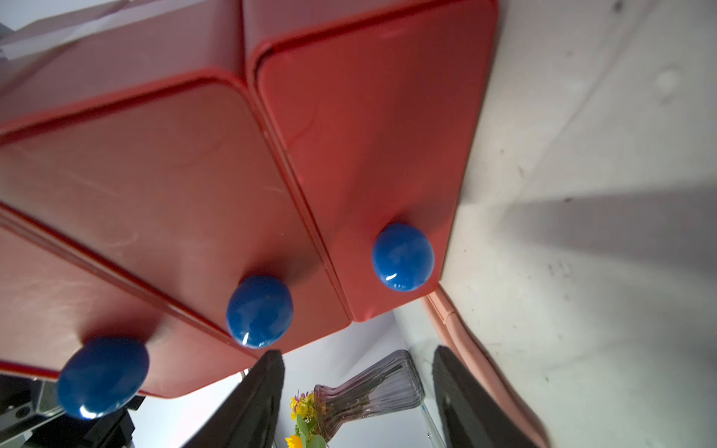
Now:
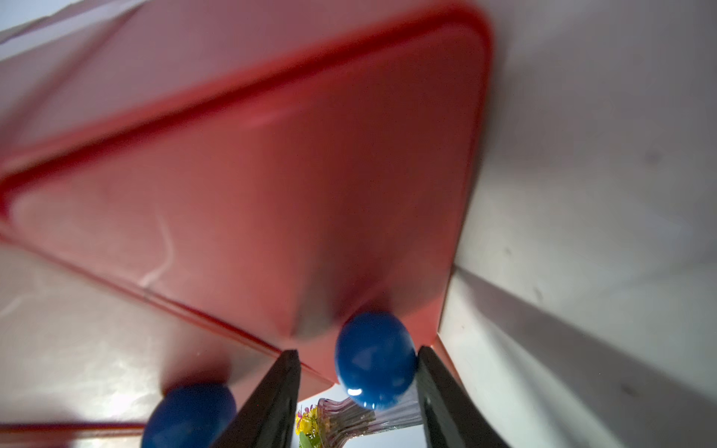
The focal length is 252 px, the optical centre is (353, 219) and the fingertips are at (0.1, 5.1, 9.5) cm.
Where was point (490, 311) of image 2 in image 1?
[490, 210]
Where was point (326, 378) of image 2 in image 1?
[348, 308]
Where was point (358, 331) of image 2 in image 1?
[391, 236]
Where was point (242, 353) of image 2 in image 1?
[304, 247]
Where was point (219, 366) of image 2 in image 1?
[285, 256]
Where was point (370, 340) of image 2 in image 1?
[400, 241]
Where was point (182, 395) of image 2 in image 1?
[258, 281]
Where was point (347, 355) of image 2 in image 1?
[383, 253]
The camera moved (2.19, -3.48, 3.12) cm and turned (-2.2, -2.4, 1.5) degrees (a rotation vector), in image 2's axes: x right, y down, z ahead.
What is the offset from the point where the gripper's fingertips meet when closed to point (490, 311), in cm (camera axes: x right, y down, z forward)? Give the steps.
In image 1: (490, 210)
Lens distortion: small
Corrected for the turn = (490, 210) rotated by (2.2, 2.4, -1.5) degrees = (504, 196)
Parallax in y = 196 - 311 = -115 px
Pixels from centre = 196 - 219 = -23 px
Depth = (focal length * move down - pixels from centre * move ahead) / parallax = (252 * (-3.48) - (-23) * 3.12) / (-115) = (-876.96 - (-71.76)) / (-115) = -805.2 / (-115) = 7.0 cm
Right of the camera ~ 3.8 cm
Down from the camera ~ 2.4 cm
Offset = (right, down, depth) - fingertips = (3.8, 2.4, 7.0) - (0.1, 5.1, 9.5) = (3.7, -2.7, -2.5) cm
Would closing now pinch that exact spot? no
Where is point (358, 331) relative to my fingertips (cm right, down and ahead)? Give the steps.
In image 1: (391, 236)
Lens distortion: small
Corrected for the turn = (391, 236) rotated by (2.2, 2.4, -1.5) degrees = (402, 225)
Parallax in y = 225 - 331 = -106 px
Pixels from centre = 225 - 219 = 6 px
Depth = (focal length * move down - pixels from centre * move ahead) / parallax = (252 * (-3.48) - 6 * 3.12) / (-106) = (-876.96 - 18.72) / (-106) = -895.68 / (-106) = 8.4 cm
Right of the camera ~ 0.1 cm
Down from the camera ~ 3.5 cm
Offset = (right, down, depth) - fingertips = (0.1, 3.5, 8.4) - (0.1, 5.1, 9.5) = (0.0, -1.6, -1.1) cm
Would closing now pinch that exact spot? no
